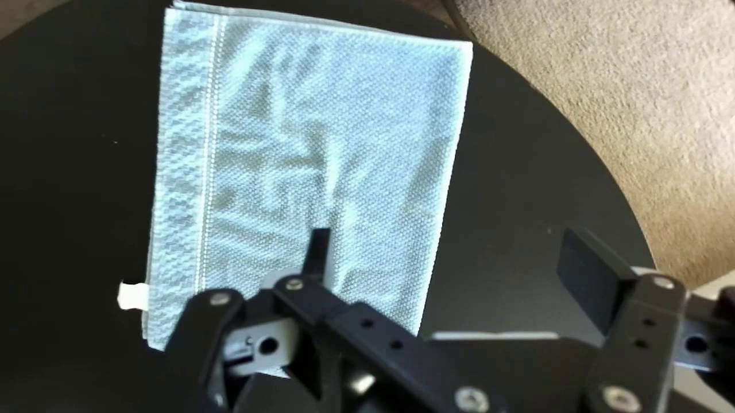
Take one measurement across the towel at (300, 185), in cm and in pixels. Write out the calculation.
Actual size ≈ 33.5 cm
Edges: (156, 174), (445, 197)
Apparent size = √((445 - 156)² + (197 - 174)²) = 290 px
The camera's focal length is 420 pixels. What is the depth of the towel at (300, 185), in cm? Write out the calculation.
Distance = focal length × actual size / apparent size = 420 × 33.5 / 290 = 48.5 cm
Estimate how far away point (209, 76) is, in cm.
46.6
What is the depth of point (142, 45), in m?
0.47
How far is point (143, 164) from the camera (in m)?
0.49
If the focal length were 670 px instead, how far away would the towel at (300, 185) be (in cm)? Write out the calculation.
Distance = focal length × actual size / apparent size = 670 × 33.5 / 290 = 77.4 cm
